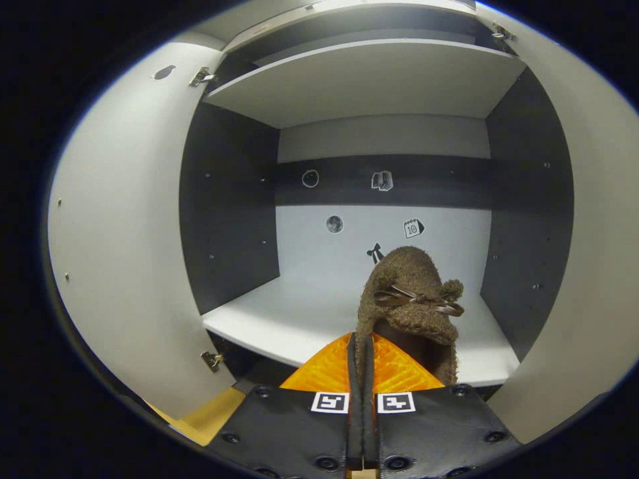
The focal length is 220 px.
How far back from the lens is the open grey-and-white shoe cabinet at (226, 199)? 382 mm
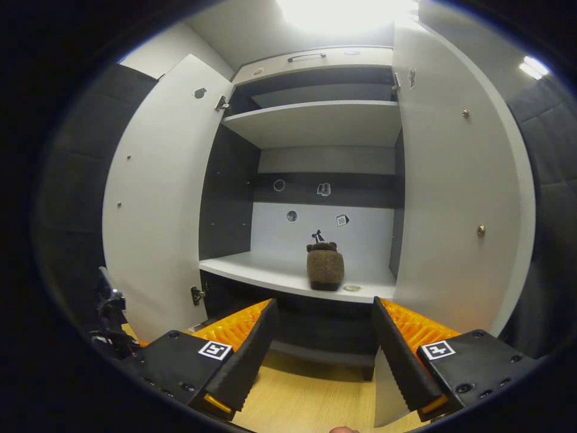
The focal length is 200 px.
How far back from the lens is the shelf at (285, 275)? 435 mm
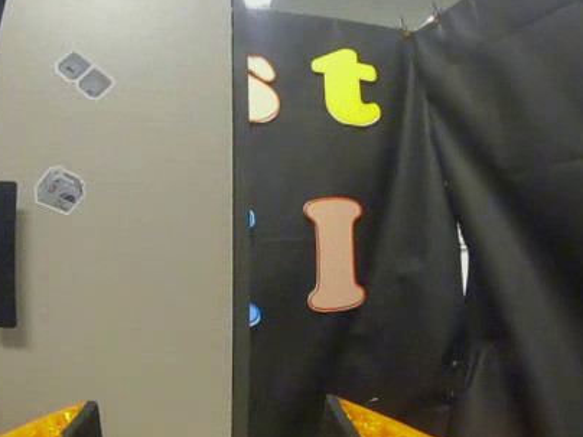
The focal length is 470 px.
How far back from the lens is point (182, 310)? 403 mm
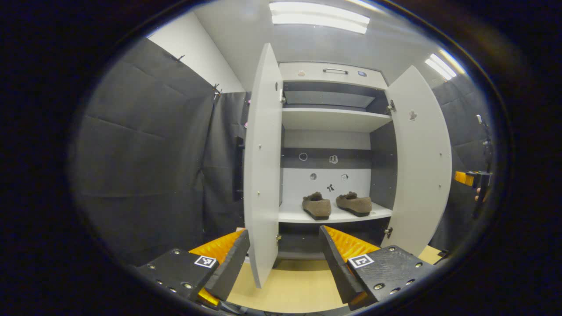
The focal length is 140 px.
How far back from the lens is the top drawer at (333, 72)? 489 mm
